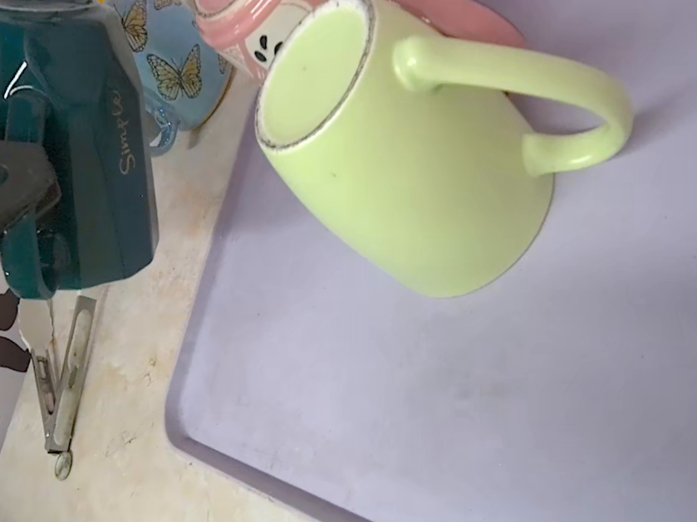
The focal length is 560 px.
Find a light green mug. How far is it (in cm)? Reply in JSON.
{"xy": [397, 139], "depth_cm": 18.7}
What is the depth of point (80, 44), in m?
0.232
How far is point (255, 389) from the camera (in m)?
0.336
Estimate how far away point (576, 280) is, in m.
0.211
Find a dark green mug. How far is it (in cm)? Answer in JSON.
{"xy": [53, 80], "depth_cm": 22.7}
